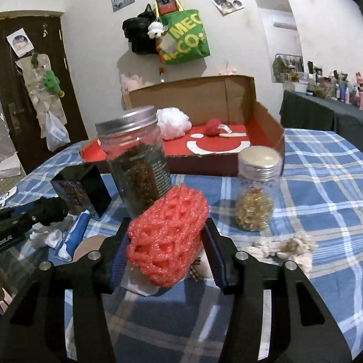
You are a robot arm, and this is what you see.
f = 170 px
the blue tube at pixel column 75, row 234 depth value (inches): 7
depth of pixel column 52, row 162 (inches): 18
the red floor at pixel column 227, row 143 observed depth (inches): 14
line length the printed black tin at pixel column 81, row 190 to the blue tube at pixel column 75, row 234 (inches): 2
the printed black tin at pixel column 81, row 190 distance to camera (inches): 7
